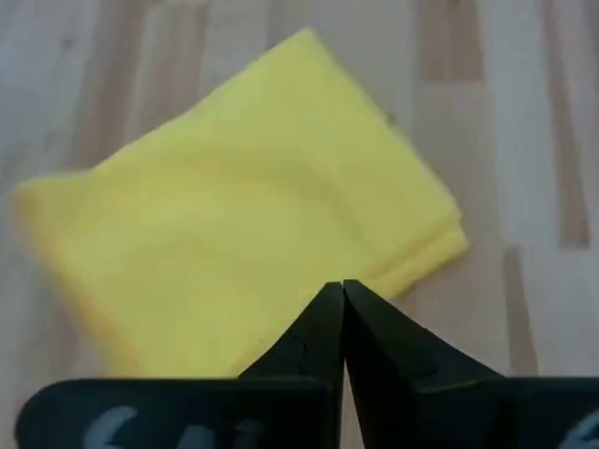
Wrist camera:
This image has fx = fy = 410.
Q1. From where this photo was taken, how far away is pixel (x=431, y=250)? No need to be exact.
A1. Approximately 206 millimetres

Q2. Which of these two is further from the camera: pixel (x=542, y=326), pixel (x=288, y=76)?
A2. Pixel (x=288, y=76)

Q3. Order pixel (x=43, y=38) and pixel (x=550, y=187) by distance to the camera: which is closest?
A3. Pixel (x=550, y=187)

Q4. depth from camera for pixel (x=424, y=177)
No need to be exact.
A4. Approximately 215 millimetres

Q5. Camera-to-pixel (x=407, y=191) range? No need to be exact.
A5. Approximately 213 millimetres

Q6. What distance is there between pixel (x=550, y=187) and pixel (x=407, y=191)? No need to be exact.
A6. Approximately 80 millimetres

